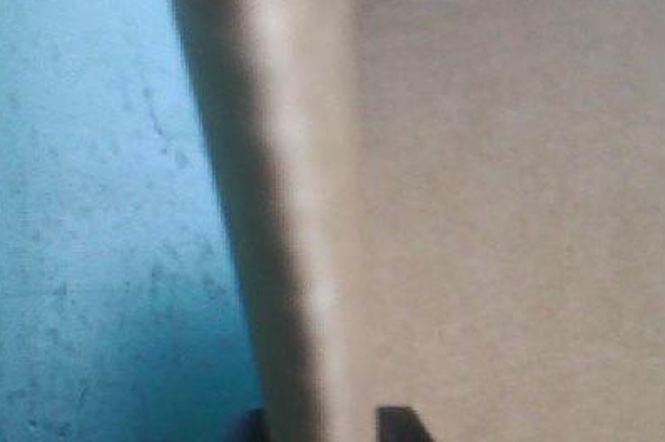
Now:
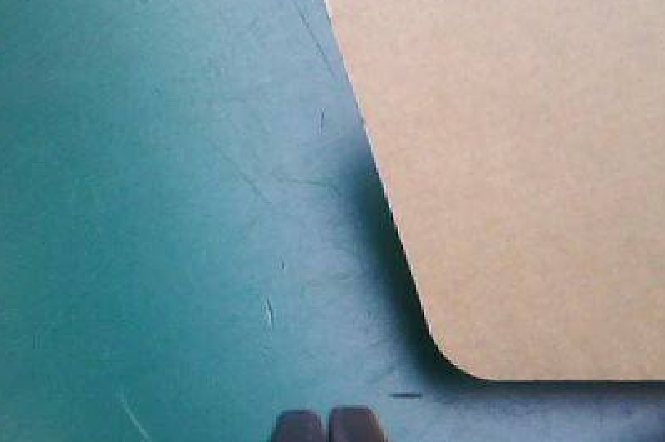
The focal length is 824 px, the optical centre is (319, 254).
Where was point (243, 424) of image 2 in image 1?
out of view
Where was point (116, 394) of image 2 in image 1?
out of view
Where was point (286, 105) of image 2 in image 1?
out of view
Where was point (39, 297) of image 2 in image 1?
out of view
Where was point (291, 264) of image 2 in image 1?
out of view
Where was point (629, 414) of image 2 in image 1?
out of view
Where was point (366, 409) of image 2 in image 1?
moved
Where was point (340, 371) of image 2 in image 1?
out of view
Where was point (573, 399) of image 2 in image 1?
out of view
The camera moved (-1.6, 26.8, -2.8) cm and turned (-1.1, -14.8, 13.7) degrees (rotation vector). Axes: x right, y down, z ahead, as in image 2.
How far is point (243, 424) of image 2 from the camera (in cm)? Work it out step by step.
Same point in image 1: out of view, so can't triangulate
Estimated depth: about 25.9 cm
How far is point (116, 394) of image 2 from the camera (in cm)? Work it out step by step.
Same point in image 1: out of view, so can't triangulate
Estimated depth: about 26.2 cm
